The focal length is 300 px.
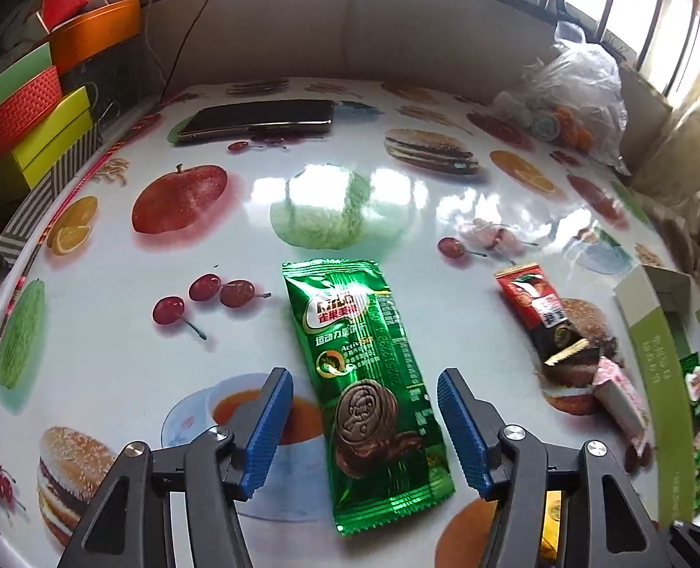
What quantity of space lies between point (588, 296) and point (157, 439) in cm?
28.5

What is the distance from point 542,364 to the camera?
0.140m

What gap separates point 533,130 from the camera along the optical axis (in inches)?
13.39

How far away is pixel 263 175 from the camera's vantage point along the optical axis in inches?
8.45

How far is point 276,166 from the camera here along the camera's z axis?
0.730 feet

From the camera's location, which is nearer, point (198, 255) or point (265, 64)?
point (198, 255)

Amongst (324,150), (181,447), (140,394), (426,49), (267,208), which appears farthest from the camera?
(426,49)

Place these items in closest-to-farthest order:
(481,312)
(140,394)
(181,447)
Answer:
(181,447) < (140,394) < (481,312)

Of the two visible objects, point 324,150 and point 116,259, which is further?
point 324,150

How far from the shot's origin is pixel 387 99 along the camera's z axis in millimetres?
333

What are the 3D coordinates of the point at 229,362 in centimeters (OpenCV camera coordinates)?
(-5.8, 3.7, 13.2)

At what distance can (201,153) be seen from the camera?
0.235 metres

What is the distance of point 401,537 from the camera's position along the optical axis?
0.091m

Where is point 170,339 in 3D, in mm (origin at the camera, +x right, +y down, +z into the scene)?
(-94, 28, 135)

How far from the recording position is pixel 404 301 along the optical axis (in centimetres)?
15.8

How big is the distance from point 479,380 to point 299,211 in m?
0.149

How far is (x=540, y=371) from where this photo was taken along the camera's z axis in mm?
138

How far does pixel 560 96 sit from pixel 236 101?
443mm

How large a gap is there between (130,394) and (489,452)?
15.8cm

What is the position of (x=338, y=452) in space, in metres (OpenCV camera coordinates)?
(-0.005, 0.064, 0.101)

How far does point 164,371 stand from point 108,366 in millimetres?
41

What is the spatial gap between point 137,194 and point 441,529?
1.004ft

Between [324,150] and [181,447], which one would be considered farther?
[324,150]
